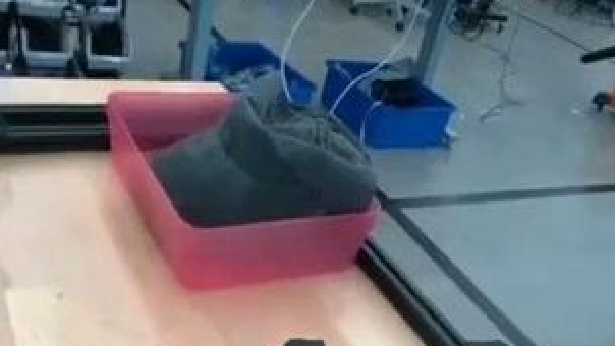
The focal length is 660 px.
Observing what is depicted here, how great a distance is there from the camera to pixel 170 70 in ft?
9.933

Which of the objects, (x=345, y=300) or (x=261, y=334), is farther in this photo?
(x=345, y=300)

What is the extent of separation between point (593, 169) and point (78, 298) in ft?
10.516

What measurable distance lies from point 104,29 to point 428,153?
4.834 feet

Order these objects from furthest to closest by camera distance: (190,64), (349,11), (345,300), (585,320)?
1. (349,11)
2. (190,64)
3. (585,320)
4. (345,300)

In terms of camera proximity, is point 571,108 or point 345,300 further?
point 571,108

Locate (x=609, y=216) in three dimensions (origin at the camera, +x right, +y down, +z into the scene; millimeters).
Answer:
(1327, 194, 2830)

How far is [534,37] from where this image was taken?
5.261 meters

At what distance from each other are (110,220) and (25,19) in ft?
5.938

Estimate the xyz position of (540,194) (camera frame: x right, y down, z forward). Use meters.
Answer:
(1.036, 0.098, 2.890)

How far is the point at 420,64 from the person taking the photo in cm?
328.2

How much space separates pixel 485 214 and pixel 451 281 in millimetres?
560

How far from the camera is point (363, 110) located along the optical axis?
2.901 m

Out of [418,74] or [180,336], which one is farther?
[418,74]

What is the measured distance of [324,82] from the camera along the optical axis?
3.121m

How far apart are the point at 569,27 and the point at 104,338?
564.3cm

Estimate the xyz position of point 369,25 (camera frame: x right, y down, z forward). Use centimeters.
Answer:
(41.2, -95.1, 440.7)

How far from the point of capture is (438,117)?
9.825 ft

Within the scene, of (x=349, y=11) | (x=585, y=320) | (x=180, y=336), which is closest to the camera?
(x=180, y=336)

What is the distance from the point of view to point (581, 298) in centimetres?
220.5

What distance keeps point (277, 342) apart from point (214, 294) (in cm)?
7.2

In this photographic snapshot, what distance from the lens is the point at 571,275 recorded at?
7.630 ft

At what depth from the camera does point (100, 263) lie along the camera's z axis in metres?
0.543
